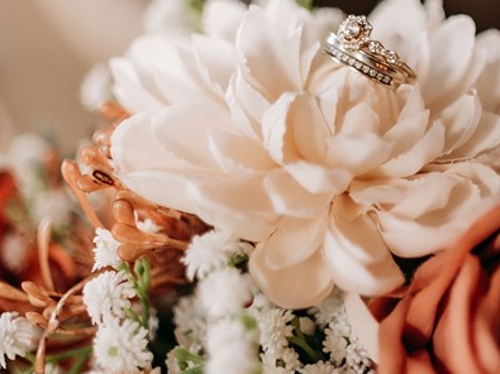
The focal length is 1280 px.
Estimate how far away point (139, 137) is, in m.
0.285
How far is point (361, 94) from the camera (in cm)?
28.7
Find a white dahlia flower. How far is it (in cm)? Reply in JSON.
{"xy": [319, 138], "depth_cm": 28.0}
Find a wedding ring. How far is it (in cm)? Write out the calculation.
Position in the image: (366, 52)
Edge pixels: (329, 33), (409, 80)
Size in pixels = sqrt((409 - 329)**2 + (80 - 33)**2) = 93 px
Physical size ~ 2.1 cm
Distance from the camera = focal length * physical size / size in pixels = 1280 * 2.1 / 93 = 28.9 cm
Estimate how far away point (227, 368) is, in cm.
25.9
